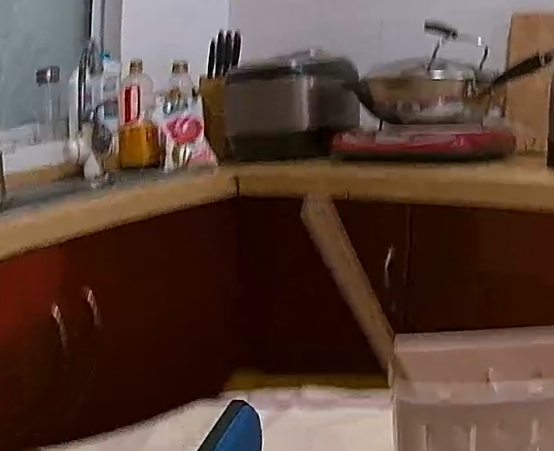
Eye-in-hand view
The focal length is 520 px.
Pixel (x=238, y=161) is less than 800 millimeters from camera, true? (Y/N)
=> N.
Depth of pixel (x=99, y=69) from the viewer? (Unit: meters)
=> 1.085 meters.
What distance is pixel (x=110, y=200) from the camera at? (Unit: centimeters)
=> 75.7 centimeters.
